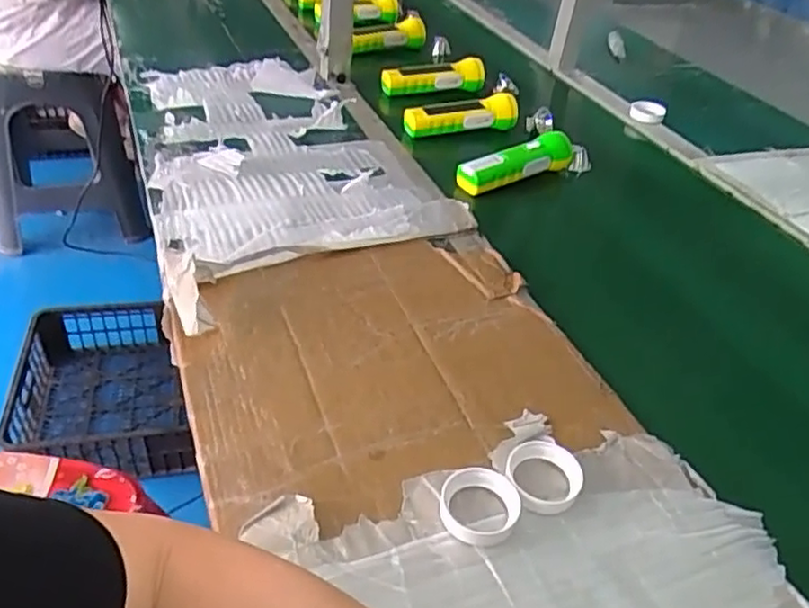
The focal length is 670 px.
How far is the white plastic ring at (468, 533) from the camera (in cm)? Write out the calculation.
Opposite edges: (438, 506), (521, 506)
Physical size ≈ 5.8 cm
Size in pixels = 521 - 438 = 83 px
Distance from the camera = focal length × physical size / size in pixels = 670 × 5.8 / 83 = 46.8 cm
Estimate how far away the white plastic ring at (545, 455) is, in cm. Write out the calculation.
Opposite edges: (504, 474), (583, 474)
Physical size ≈ 5.7 cm
Size in pixels = 583 - 504 = 79 px
Distance from the camera = focal length × physical size / size in pixels = 670 × 5.7 / 79 = 48.3 cm
